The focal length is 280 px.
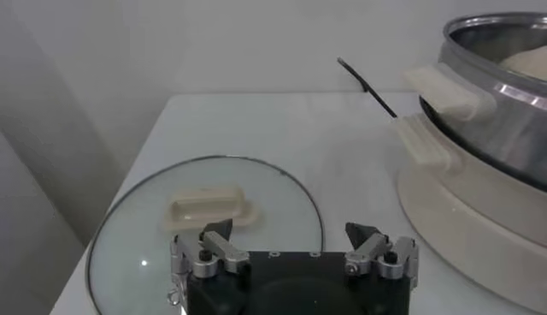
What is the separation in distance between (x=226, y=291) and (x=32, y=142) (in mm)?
821

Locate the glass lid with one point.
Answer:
[205, 214]

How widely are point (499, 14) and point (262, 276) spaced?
414 millimetres

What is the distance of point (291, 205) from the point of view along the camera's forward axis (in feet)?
1.29

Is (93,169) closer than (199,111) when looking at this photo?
No

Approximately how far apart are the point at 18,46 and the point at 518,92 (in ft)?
2.61

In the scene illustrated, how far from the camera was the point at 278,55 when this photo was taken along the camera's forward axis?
1.967ft

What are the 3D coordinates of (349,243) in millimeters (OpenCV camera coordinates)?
(94, 107, 354)

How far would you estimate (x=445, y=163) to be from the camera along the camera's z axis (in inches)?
10.84

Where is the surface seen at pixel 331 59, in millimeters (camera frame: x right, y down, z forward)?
(122, -216, 611)

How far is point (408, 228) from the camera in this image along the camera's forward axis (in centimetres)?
37.1

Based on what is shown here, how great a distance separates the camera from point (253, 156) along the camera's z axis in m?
0.48

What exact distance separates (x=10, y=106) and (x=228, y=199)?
0.65 m

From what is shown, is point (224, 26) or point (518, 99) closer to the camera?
point (518, 99)

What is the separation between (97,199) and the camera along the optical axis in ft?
2.73

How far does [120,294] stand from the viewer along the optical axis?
293mm

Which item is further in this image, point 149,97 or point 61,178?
point 61,178

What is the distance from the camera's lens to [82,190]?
0.81m
